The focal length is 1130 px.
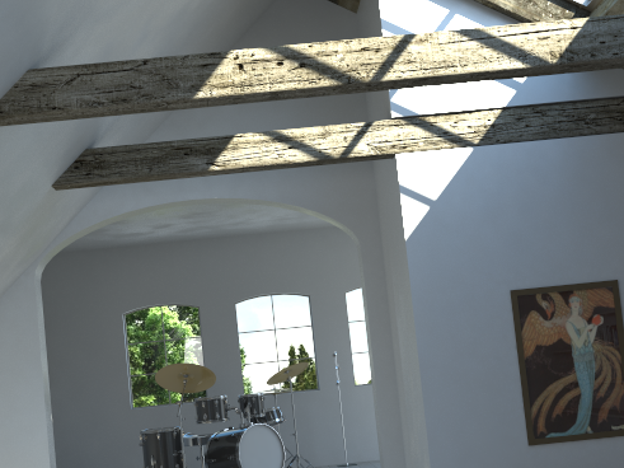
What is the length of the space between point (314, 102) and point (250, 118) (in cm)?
52

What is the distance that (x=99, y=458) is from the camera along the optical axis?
1364cm

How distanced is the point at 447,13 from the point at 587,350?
2494 millimetres

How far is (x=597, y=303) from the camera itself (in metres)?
7.68

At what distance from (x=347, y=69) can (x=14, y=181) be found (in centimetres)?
232

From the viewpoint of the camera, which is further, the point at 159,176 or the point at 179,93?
the point at 159,176

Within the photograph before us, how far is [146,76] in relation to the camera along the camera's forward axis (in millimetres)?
5713

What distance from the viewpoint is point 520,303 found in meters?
7.65

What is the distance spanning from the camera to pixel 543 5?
308 inches

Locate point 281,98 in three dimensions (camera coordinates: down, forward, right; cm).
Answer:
(-70, 589, -16)

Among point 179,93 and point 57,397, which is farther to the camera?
point 57,397

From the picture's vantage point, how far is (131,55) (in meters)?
6.97

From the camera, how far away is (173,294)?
45.7 ft

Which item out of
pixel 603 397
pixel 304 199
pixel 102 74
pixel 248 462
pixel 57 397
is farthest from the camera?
pixel 57 397

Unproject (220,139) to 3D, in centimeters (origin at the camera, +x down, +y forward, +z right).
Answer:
(-64, 771, -63)

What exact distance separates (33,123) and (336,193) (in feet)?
10.4

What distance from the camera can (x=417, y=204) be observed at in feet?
25.3

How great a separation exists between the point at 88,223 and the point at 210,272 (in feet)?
17.1

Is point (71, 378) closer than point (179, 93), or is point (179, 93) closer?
point (179, 93)

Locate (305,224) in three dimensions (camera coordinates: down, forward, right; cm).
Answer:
(-11, 1366, -8)

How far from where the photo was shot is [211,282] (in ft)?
45.9

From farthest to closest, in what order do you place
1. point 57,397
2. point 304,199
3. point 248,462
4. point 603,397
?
point 57,397, point 248,462, point 304,199, point 603,397

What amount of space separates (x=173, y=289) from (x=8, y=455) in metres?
5.51
